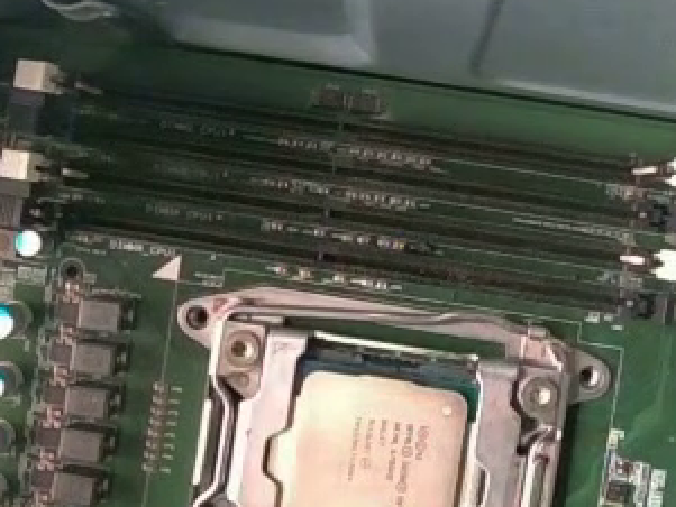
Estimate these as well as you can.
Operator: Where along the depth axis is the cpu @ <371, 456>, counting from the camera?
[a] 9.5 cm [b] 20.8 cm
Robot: [b]
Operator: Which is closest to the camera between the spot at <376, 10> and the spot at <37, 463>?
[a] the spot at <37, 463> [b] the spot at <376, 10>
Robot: [b]
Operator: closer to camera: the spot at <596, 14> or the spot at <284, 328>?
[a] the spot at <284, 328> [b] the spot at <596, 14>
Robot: [b]
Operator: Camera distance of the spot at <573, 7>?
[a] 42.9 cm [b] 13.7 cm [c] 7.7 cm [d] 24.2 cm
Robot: [b]
